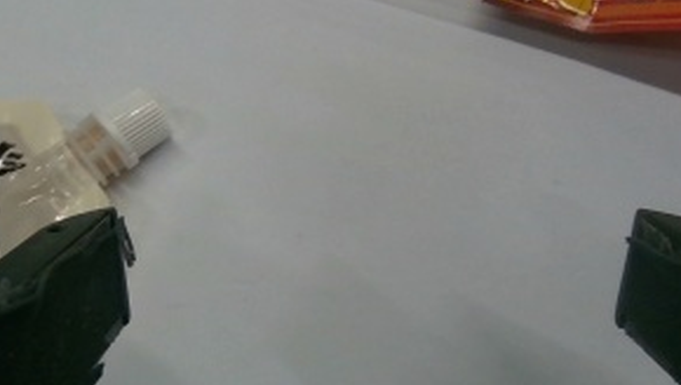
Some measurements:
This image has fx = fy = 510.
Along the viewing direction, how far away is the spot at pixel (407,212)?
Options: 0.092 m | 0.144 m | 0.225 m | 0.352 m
0.144 m
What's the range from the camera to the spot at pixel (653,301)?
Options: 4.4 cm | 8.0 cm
8.0 cm
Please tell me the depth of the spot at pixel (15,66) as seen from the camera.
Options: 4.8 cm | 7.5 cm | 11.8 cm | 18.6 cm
18.6 cm
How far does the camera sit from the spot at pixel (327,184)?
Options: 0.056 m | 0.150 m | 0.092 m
0.150 m
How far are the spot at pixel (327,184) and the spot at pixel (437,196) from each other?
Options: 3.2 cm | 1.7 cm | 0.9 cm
3.2 cm
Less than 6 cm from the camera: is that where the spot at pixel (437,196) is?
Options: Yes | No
No
